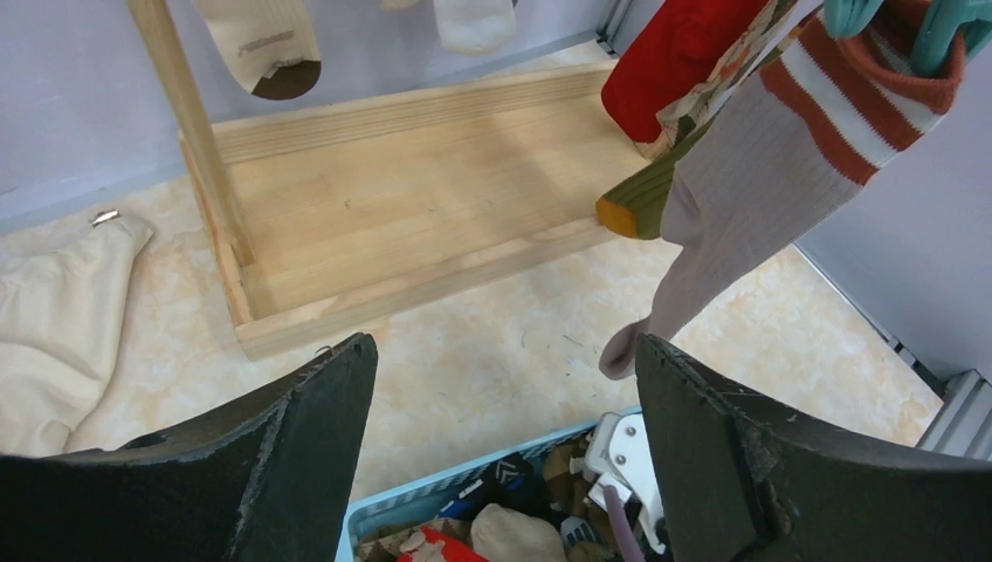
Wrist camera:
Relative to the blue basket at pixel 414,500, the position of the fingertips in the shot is higher.
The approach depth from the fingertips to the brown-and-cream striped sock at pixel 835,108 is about 10.1 cm.
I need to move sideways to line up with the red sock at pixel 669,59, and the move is 14.5 cm right.
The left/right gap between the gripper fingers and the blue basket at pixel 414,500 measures 7.1 cm left.
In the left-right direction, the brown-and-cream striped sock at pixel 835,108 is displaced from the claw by 13.3 cm right.
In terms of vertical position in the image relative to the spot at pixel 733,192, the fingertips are further down.
